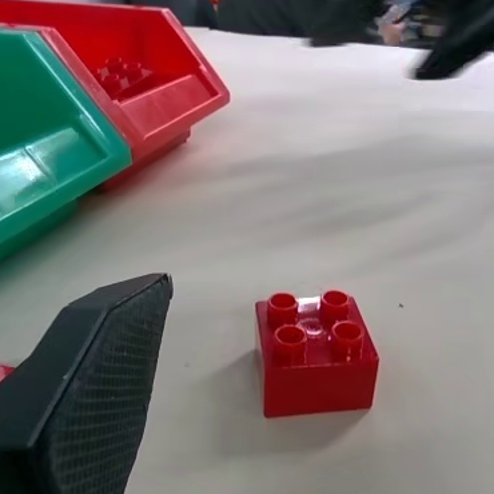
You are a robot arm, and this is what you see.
width of the red block seen at (315, 343) - 33 mm
